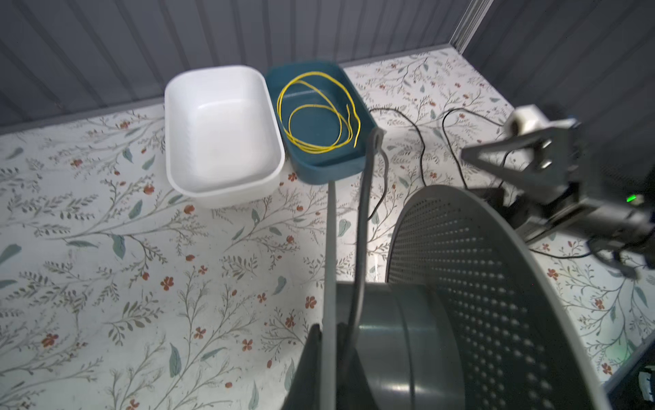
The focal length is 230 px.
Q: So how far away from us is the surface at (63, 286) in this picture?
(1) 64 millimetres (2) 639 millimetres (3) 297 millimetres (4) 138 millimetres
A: 3
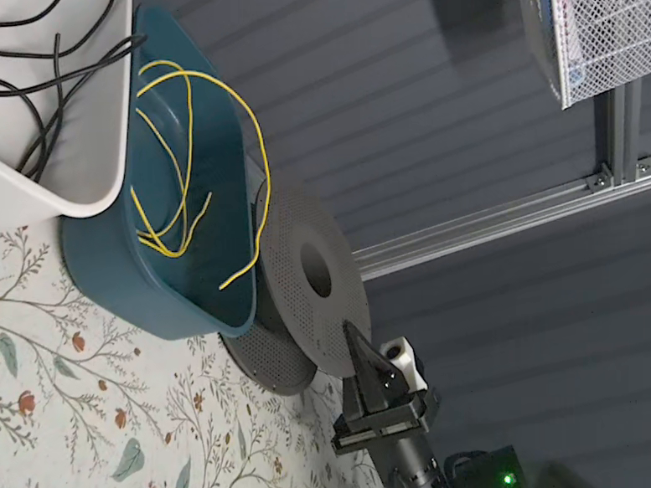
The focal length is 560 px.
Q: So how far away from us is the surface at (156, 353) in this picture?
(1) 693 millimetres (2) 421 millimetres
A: 2
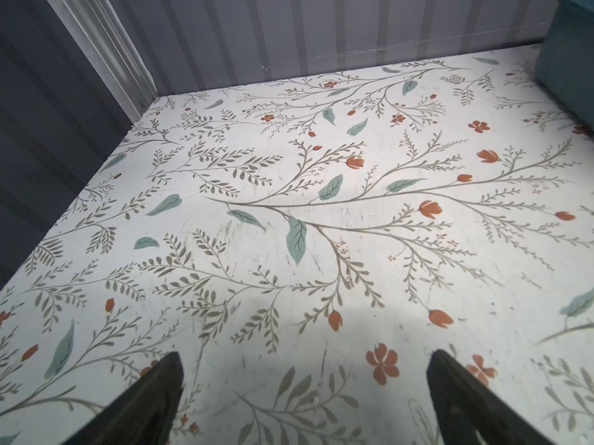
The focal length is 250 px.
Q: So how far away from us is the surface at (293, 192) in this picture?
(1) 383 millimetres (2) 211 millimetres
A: 2
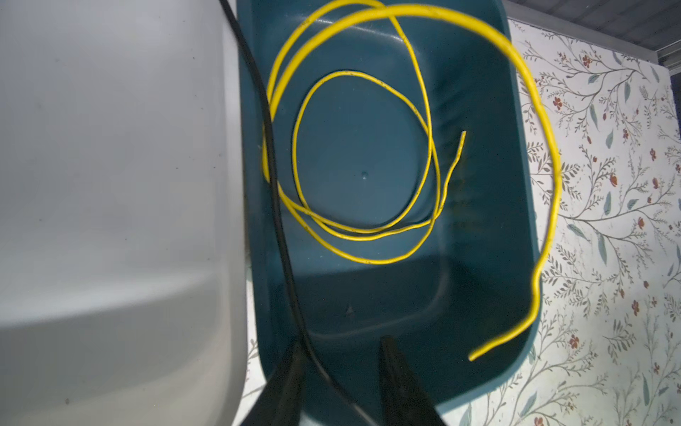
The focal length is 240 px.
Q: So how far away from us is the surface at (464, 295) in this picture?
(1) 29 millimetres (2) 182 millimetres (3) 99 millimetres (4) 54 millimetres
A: 2
